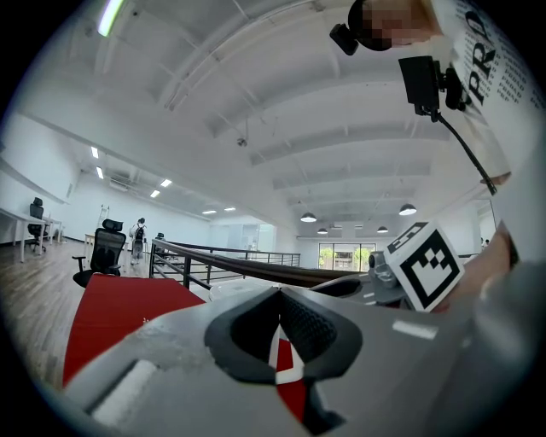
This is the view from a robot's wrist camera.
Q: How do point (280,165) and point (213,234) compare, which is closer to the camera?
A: Point (280,165)
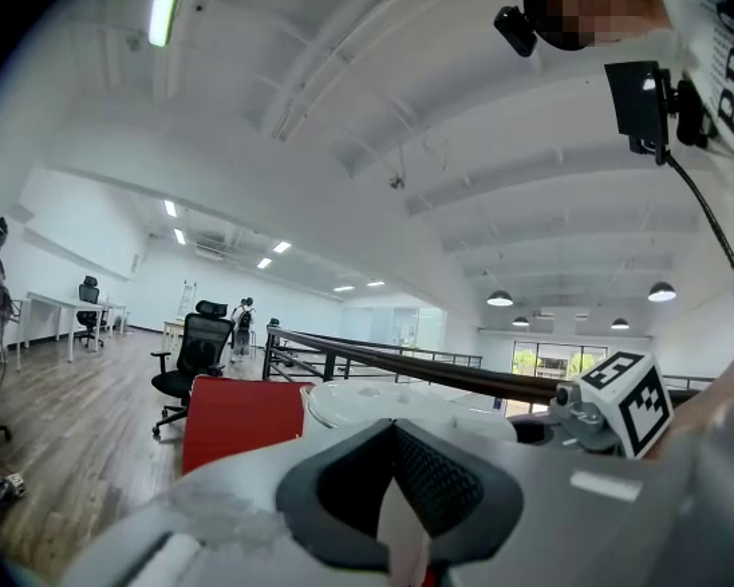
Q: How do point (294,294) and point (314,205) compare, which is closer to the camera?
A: Point (314,205)
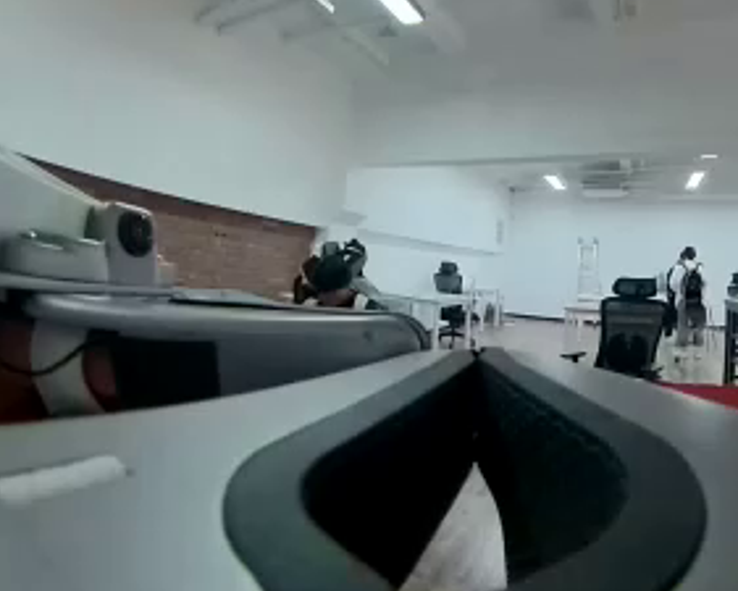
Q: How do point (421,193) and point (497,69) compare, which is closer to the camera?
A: Point (497,69)
